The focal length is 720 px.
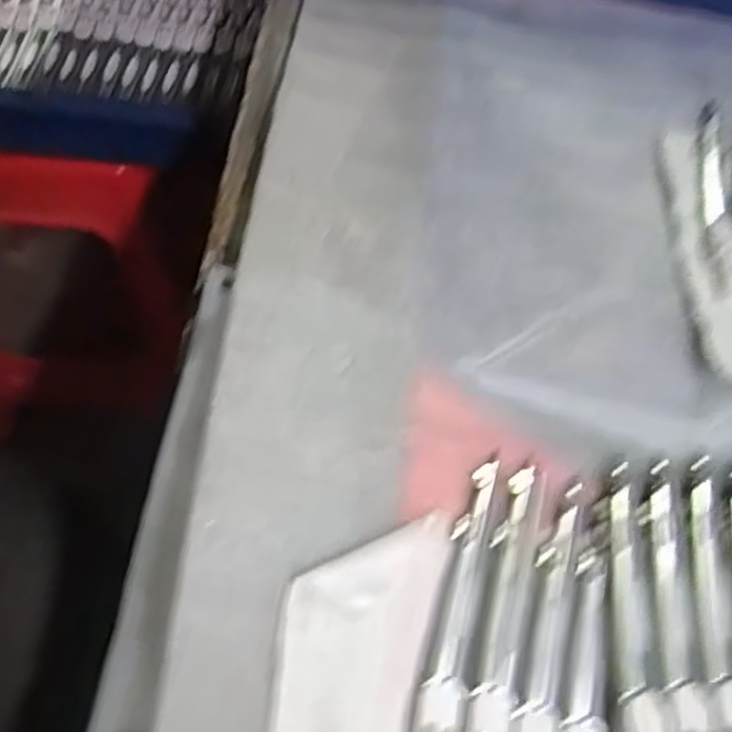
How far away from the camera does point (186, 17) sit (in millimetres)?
605

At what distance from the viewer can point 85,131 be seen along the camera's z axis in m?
0.528

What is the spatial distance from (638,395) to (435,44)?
227mm

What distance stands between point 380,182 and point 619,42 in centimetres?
18.9

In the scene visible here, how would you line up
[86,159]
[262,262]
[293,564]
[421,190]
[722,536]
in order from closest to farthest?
[293,564], [722,536], [262,262], [421,190], [86,159]

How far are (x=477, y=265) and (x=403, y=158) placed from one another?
0.234 feet

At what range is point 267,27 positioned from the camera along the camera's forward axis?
0.412 meters

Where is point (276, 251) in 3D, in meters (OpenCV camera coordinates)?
(-0.041, -0.052, 0.328)

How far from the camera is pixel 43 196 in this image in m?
0.608

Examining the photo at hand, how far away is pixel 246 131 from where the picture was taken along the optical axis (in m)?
0.376

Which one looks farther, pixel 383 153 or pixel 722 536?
pixel 383 153

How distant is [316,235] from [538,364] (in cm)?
11.7

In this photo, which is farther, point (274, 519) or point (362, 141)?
point (362, 141)

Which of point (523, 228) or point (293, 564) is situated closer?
point (293, 564)

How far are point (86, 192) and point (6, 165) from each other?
6.4 centimetres

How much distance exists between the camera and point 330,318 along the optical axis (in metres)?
0.311

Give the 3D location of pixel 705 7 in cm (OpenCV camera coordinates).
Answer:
(20.6, -21.8, 44.1)

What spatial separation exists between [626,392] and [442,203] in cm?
12.5

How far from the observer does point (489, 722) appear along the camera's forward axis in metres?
0.248

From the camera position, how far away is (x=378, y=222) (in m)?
0.346

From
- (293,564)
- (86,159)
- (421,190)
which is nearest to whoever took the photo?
(293,564)

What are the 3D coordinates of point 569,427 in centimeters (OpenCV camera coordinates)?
(8.6, 2.6, 30.7)

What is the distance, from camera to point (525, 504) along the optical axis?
289 mm
